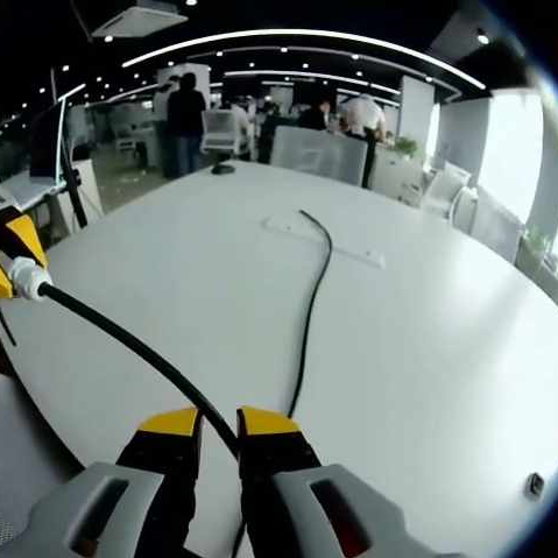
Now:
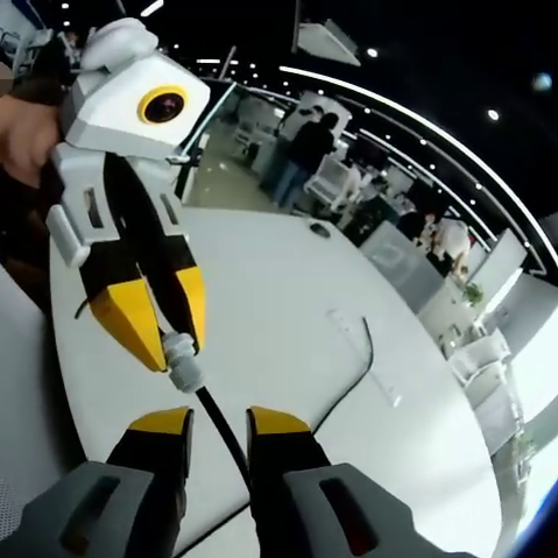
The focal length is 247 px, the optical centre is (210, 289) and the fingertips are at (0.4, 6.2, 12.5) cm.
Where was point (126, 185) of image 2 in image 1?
out of view
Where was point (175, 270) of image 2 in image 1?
[5, 224]
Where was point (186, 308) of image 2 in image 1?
[18, 240]
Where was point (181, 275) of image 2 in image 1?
[10, 224]
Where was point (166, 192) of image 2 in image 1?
out of view
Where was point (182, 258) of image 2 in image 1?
[11, 216]
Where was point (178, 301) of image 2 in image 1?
[11, 239]
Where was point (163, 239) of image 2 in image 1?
out of view
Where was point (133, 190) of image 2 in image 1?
out of view
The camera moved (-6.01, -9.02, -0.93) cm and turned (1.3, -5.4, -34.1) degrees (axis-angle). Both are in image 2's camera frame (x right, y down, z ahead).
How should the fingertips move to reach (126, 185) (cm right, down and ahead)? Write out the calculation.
In image 1: out of view, so can't triangulate
Estimated depth: about 14.2 cm
Right of the camera: about -5.4 cm
Down from the camera: about -6.7 cm
Offset = (right, down, depth) - fingertips = (-5.4, -6.7, 14.2) - (0.4, 6.2, 12.5) = (-5.8, -12.9, 1.7) cm
Would the fingertips close on that exact spot? no
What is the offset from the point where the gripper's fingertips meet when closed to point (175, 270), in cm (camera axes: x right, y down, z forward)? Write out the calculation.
In image 1: (5, 224)
Lens distortion: too large to triangulate
Estimated depth: about 13.6 cm
Right of the camera = (x - centre x) * depth / focal length = (175 - 210) * 13.6 / 247 = -1.9 cm
Down from the camera = (y - centre y) * depth / focal length = (270 - 289) * 13.6 / 247 = -1.0 cm
Offset = (right, down, depth) - fingertips = (-1.9, -1.0, 13.6) - (0.4, 6.2, 12.5) = (-2.3, -7.2, 1.1) cm
Would the fingertips close on that exact spot? no
